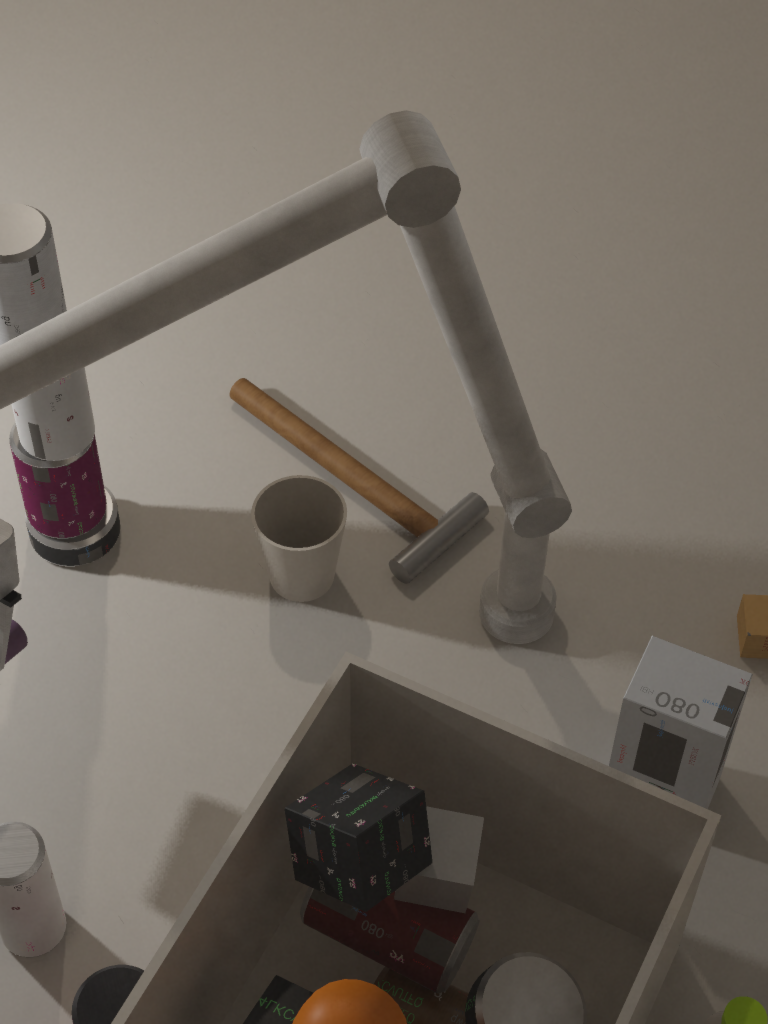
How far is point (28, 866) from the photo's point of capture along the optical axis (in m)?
1.35

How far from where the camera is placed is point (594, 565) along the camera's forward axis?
1.69 metres

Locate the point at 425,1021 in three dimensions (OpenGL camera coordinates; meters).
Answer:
(0.031, -0.377, -1.344)

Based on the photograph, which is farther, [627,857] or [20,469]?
[20,469]

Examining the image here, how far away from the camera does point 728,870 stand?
1.50 meters

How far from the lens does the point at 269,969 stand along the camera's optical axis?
56.65 inches

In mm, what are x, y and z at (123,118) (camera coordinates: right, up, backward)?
(-297, 449, -2073)

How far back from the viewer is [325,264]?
1931 mm

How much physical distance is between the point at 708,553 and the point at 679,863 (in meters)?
0.43

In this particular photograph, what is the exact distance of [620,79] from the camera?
2.12 metres

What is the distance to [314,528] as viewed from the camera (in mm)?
1670

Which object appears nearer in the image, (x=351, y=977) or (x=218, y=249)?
(x=218, y=249)

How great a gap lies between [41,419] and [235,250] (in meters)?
0.38

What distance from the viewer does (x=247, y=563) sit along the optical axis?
1688 mm

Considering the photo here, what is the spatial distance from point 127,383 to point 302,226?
66.5cm

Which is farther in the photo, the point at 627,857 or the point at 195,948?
the point at 627,857

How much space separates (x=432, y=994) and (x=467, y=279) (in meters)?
0.53
